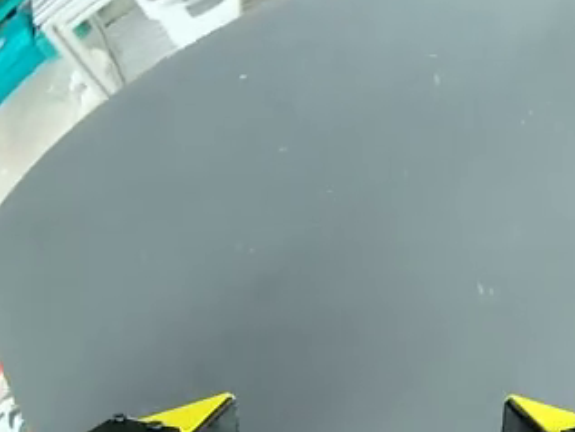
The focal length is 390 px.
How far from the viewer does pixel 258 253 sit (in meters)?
0.34

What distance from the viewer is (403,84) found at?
14.49 inches

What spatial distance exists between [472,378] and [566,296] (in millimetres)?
124

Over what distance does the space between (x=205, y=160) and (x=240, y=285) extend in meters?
0.13

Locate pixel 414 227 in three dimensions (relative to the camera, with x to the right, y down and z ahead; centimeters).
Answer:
(11.1, 0.9, 32.4)

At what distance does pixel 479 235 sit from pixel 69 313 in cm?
41.2

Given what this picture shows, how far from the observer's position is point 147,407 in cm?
31.0

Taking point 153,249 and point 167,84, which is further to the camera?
point 167,84

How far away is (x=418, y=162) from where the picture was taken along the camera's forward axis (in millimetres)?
341

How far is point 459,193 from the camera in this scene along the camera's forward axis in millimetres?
328

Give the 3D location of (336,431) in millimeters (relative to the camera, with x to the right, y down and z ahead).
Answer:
(35, 178, 283)

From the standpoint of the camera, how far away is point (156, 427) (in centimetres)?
7.4

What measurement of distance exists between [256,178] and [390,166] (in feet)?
0.41

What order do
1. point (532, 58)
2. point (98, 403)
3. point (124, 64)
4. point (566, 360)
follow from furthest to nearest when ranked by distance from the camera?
point (124, 64), point (532, 58), point (98, 403), point (566, 360)

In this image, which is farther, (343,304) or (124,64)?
(124,64)

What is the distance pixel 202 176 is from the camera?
0.36 m

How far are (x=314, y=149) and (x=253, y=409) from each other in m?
0.24

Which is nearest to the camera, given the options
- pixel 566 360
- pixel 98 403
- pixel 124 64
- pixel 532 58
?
pixel 566 360

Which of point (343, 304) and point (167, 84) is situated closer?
point (343, 304)

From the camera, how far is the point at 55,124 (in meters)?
1.33

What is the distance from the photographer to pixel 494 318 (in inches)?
11.44

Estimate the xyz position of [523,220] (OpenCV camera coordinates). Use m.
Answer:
(0.219, -0.001, 0.312)

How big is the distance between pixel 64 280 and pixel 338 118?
1.072 ft
